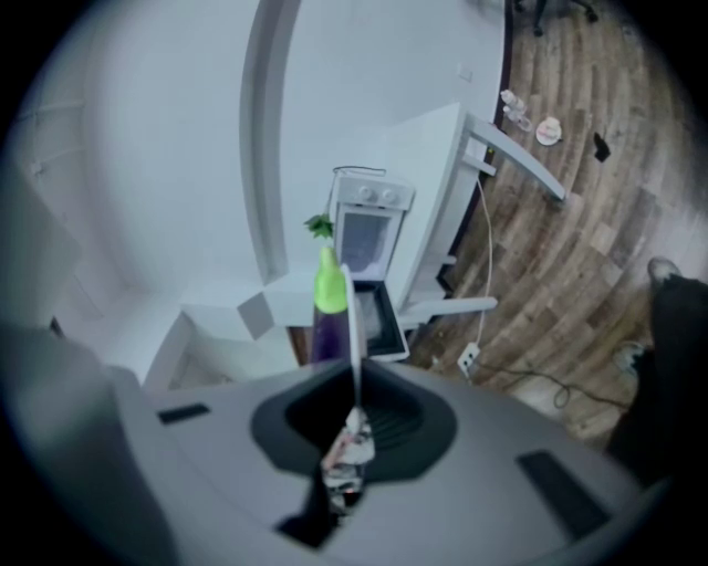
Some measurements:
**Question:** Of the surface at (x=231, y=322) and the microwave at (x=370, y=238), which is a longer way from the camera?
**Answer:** The surface at (x=231, y=322).

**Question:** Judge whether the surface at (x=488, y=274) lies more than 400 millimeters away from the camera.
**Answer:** Yes.

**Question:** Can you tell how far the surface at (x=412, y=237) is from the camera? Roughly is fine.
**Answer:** About 515 millimeters.

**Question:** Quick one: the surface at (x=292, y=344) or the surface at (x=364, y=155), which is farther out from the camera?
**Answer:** The surface at (x=292, y=344).

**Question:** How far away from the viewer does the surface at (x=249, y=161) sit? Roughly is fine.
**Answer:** About 660 millimeters.

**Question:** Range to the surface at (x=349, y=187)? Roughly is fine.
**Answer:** About 446 millimeters.

